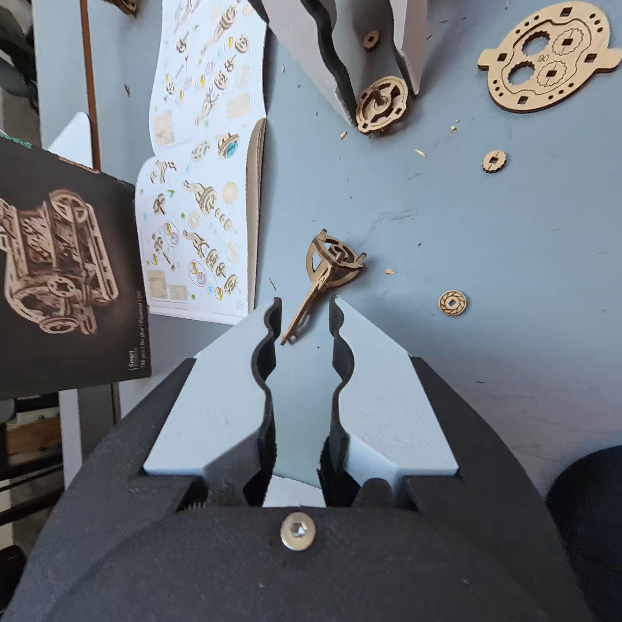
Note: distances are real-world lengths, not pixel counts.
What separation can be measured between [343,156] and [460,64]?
7.0cm

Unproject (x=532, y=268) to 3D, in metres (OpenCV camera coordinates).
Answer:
(0.101, -0.019, 0.137)

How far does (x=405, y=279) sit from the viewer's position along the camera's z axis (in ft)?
0.545

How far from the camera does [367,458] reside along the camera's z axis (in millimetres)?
65

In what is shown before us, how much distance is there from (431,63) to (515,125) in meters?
0.059

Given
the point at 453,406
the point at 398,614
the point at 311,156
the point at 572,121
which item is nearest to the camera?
the point at 398,614

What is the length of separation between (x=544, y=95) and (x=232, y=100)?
0.663 feet

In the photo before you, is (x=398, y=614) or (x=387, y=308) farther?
(x=387, y=308)

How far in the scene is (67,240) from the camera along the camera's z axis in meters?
0.249

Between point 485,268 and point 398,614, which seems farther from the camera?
point 485,268

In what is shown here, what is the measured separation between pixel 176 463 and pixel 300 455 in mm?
152

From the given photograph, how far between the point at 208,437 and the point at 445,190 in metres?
0.159

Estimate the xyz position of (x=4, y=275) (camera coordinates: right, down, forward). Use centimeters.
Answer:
(-22.1, -2.5, 21.2)

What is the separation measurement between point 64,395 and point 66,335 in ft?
0.821

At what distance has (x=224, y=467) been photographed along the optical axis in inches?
2.51

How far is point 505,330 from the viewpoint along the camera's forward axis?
0.140m

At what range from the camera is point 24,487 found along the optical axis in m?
2.476

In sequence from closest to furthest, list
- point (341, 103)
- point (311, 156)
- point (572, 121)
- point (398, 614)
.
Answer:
1. point (398, 614)
2. point (572, 121)
3. point (341, 103)
4. point (311, 156)

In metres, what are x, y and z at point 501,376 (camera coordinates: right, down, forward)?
(0.091, 0.032, 0.140)

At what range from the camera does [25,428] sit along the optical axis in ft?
6.193

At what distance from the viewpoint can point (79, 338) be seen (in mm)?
246

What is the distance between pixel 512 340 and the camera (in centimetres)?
13.9
